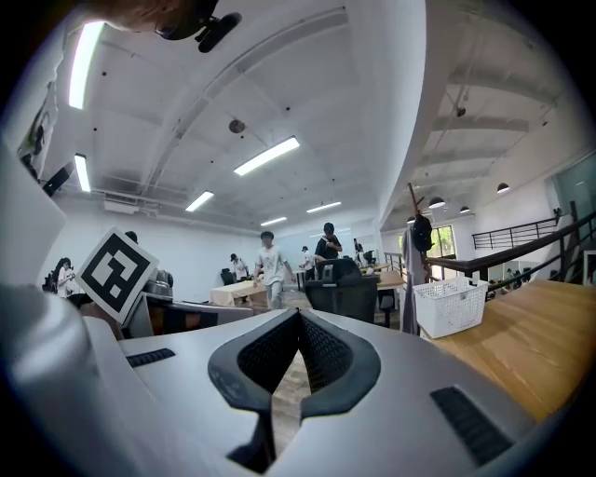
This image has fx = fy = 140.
Find the distance between pixel x=278, y=183 and the camera.
Answer:
approximately 4.07 meters
Check which of pixel x=386, y=148 and pixel x=383, y=213 is farther from the camera.
Answer:
pixel x=383, y=213
What depth would a depth sensor at the camera report for pixel x=345, y=128?
Answer:
approximately 2.28 meters
does pixel x=363, y=230 sit closer to the lens than pixel x=298, y=357 does
Write 1 for yes and 0 for no.
Answer:
0
How far from pixel x=278, y=183 is pixel x=363, y=230?
Answer:
approximately 3.40 meters
